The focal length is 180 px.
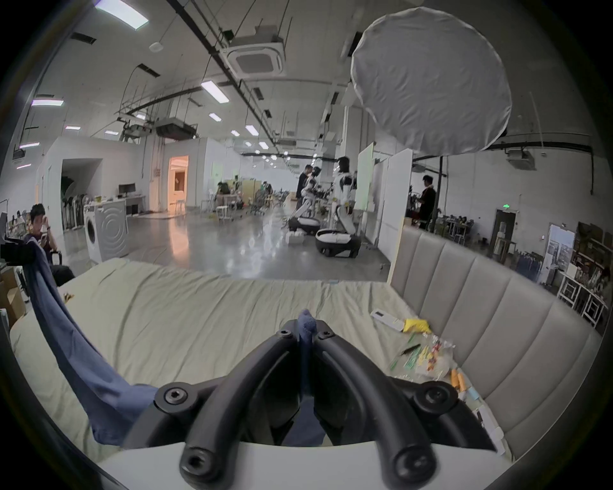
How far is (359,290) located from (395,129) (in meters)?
0.90

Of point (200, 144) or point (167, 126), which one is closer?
point (167, 126)

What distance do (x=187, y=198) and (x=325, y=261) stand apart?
6.18 metres

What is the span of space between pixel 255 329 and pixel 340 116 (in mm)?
7263

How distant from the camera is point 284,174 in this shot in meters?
6.64

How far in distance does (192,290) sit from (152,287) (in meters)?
0.23

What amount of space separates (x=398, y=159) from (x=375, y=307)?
8.557 feet

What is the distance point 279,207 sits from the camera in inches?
268.76

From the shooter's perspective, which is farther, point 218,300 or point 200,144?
point 200,144

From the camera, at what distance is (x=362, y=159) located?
12.614 ft

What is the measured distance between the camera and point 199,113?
5.16 metres

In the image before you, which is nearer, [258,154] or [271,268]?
[271,268]

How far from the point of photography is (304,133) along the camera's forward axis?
678.1cm

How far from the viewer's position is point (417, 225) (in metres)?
3.22

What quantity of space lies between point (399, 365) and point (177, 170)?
27.360ft

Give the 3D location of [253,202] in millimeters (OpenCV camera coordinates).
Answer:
(-1937, -1559, 6320)

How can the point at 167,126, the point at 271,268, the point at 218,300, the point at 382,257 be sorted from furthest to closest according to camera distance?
the point at 167,126 → the point at 382,257 → the point at 271,268 → the point at 218,300

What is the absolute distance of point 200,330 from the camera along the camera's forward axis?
50.5 cm

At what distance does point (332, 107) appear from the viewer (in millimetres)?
5368

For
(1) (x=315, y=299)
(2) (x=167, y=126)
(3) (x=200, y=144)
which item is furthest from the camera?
(3) (x=200, y=144)

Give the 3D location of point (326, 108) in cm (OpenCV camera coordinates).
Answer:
(71.1, -502.2, 540.2)

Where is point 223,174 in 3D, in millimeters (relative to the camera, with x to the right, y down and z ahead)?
(-3322, -2868, 6436)

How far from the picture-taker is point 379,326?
0.61 metres
